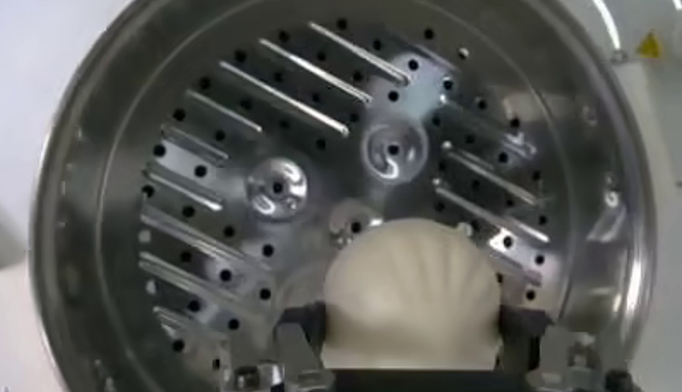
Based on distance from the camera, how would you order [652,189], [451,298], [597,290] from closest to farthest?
[451,298] → [652,189] → [597,290]

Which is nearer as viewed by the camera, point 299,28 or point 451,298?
point 451,298

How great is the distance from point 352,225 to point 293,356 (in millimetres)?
173

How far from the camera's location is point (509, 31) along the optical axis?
1.067 feet

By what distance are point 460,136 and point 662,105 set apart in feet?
1.054

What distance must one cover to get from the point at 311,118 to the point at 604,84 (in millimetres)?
162

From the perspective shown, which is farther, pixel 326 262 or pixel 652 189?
pixel 326 262

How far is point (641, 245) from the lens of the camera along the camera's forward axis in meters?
0.288

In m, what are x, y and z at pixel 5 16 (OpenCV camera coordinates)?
(-0.257, -0.139, 0.455)

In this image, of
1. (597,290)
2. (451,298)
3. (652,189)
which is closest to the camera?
(451,298)

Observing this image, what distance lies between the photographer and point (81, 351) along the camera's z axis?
0.263m

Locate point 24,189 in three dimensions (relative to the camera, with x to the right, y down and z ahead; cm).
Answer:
(-24.0, -0.6, 45.2)

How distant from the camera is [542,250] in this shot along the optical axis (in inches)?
13.86

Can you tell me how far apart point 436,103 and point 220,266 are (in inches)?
6.25

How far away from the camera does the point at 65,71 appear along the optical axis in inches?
18.13

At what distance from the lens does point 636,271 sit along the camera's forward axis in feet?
0.951

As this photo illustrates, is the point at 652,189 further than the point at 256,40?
No

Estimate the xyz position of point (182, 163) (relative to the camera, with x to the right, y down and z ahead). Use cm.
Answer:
(-8.7, -1.8, 32.3)

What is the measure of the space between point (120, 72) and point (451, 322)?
0.622 ft

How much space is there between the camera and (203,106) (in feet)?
1.062

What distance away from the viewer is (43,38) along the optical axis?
45.9 cm

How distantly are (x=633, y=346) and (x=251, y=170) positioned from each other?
0.227m

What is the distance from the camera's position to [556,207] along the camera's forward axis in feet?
1.153
